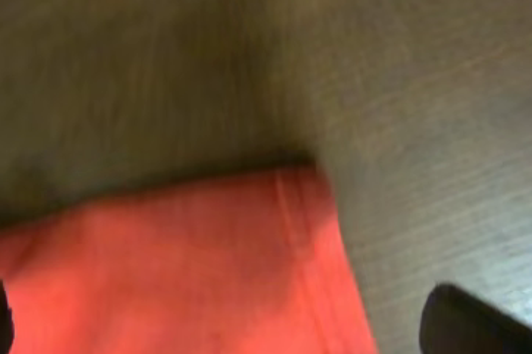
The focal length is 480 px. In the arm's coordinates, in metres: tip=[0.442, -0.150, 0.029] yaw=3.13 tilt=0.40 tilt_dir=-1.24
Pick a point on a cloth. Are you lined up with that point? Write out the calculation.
Cloth: pixel (180, 285)
Going straight down, the gripper lands at: (237, 245)
Offset right in the image ≈ -0.017 m
Offset up in the image ≈ -0.013 m
Image right, in the arm's axes = (cos(yaw), sin(yaw)) = (cos(3.13), sin(3.13)) = (-1.000, 0.012)
Image up, in the arm's axes = (-sin(yaw), cos(yaw)) = (-0.012, -1.000)
Move = offset right * image right + offset up * image up = -0.017 * (-1.000, 0.012) + (-0.013) * (-0.012, -1.000) = (0.017, 0.013) m
Target = tip + move = (0.442, -0.150) + (0.017, 0.013) = (0.459, -0.137) m
Length of the move = sqrt(0.017^2 + 0.013^2) = 0.021 m
Lined up (within 0.02 m)? 0.021 >= 0.02, so no
